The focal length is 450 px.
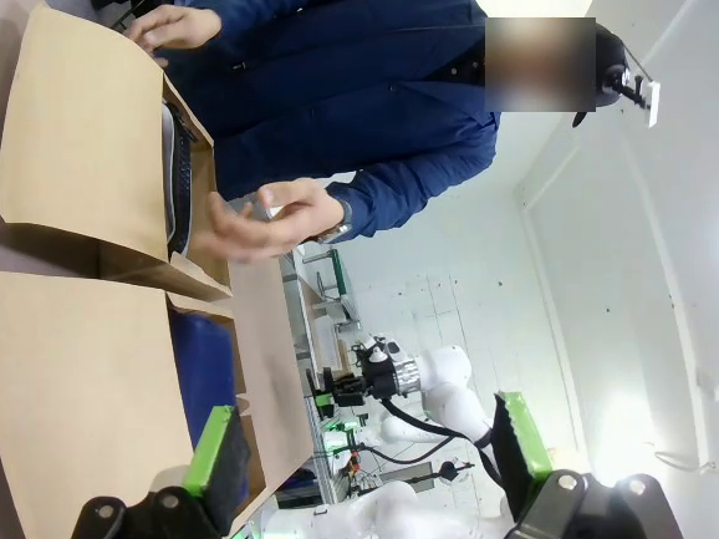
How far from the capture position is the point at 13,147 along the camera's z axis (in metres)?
0.24

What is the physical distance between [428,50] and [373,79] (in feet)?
0.34

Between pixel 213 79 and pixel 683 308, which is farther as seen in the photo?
pixel 683 308

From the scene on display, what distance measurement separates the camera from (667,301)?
76.30 inches

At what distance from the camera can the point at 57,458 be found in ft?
0.70

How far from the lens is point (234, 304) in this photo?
0.82 m

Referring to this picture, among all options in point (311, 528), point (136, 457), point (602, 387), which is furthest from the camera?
point (602, 387)

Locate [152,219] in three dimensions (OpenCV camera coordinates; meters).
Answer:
(-0.191, -0.047, 0.386)

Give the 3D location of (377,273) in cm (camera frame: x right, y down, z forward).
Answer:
(14.9, 3.0, 373.8)

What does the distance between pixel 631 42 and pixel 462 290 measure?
2313mm

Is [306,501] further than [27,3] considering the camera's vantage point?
Yes

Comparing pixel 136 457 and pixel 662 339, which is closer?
pixel 136 457

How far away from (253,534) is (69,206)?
0.89 metres

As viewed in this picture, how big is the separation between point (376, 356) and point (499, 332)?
277.2 centimetres

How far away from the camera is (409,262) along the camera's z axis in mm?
3732

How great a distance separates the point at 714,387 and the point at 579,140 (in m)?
1.75

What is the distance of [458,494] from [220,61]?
3318 mm

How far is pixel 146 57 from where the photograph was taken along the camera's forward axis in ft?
1.31

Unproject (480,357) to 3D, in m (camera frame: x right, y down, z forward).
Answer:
(0.963, 0.697, 3.452)

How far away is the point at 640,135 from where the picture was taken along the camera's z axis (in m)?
1.98

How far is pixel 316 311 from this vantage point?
7.503 ft

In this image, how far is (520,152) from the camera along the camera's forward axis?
3.34 meters

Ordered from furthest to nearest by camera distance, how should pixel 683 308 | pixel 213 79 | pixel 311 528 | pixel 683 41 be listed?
pixel 683 308
pixel 683 41
pixel 311 528
pixel 213 79
